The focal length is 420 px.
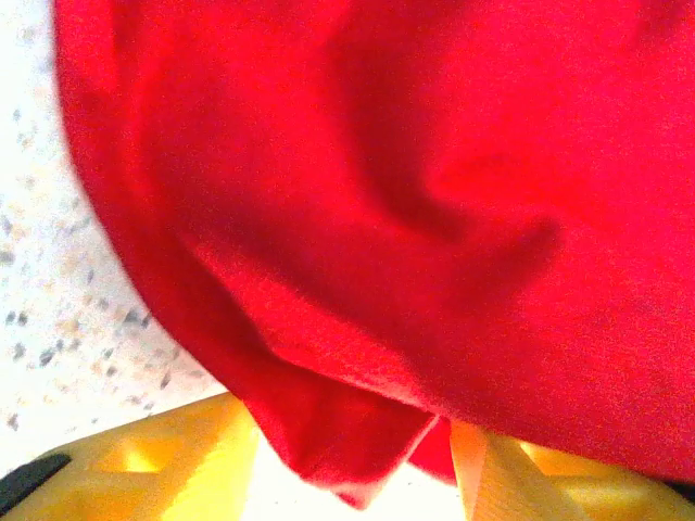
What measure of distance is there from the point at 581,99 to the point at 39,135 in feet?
0.377

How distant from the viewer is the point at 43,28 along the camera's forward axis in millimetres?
75

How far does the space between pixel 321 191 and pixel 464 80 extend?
3.9 cm

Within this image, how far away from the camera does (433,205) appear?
0.314 feet

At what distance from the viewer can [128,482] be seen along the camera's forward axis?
58 millimetres

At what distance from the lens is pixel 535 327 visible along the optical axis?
0.323 ft

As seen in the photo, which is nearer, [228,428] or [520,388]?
[228,428]

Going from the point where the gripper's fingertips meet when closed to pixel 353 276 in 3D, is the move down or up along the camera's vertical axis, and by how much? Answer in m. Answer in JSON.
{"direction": "up", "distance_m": 0.031}

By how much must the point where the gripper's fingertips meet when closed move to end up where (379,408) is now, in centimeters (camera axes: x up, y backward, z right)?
(-0.1, -0.8, 0.6)

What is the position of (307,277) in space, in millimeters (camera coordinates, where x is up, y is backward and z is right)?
(-4, -93, -9)

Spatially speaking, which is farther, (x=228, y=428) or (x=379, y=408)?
(x=379, y=408)

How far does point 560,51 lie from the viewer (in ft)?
0.304

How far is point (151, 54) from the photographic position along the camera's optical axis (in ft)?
0.264

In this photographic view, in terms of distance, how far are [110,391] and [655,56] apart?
5.86 inches

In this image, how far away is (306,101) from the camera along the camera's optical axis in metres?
0.088

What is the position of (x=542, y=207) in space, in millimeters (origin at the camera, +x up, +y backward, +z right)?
(12, -100, 46)

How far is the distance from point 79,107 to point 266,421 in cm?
7.6

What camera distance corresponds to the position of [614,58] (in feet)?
0.311

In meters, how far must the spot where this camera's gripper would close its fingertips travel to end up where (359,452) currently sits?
0.012

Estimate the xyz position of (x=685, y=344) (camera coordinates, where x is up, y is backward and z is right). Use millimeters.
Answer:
(-21, -104, 84)

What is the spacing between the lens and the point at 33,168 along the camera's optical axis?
0.082 metres

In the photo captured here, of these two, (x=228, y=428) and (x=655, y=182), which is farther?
(x=655, y=182)

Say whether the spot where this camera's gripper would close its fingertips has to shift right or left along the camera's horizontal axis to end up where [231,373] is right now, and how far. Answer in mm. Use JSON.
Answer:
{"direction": "left", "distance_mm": 28}

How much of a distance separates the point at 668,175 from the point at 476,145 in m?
0.051

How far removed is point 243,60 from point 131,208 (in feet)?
0.125
